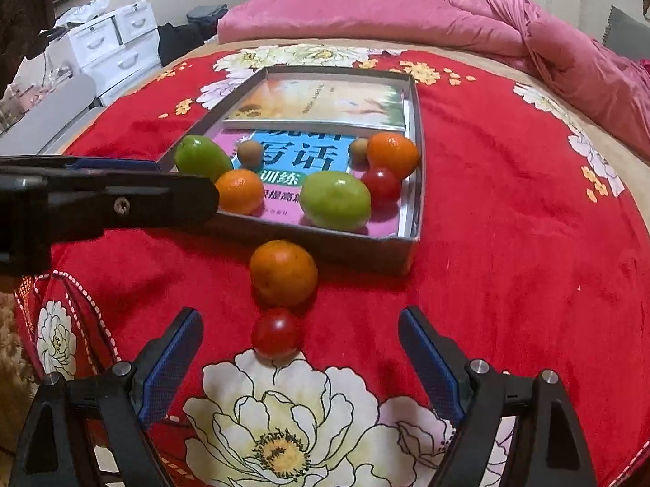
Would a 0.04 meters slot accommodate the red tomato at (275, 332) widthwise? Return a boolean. True
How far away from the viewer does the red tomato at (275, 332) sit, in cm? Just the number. 14.7
